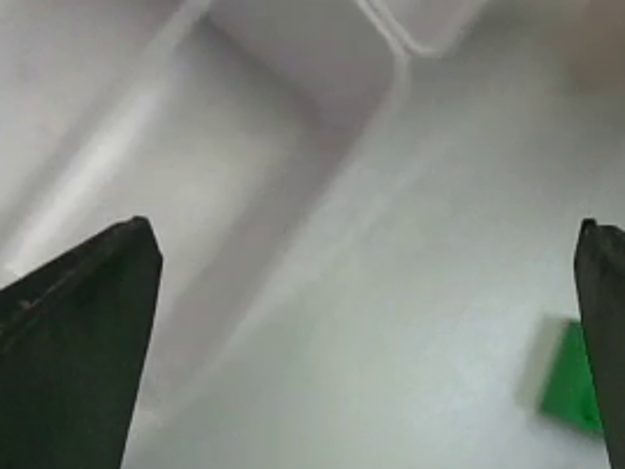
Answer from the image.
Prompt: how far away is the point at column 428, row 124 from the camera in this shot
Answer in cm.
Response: approx. 28.3 cm

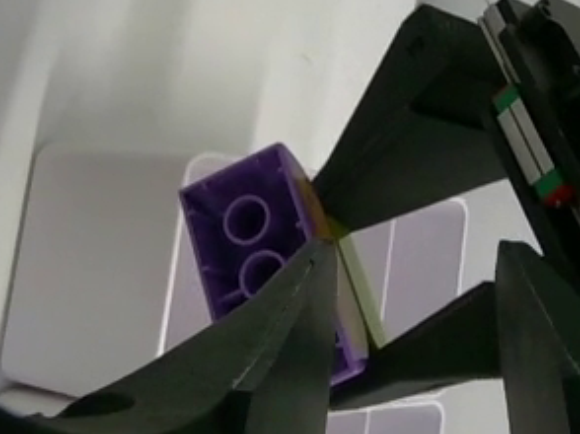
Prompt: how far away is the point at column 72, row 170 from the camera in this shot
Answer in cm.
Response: approx. 30.4 cm

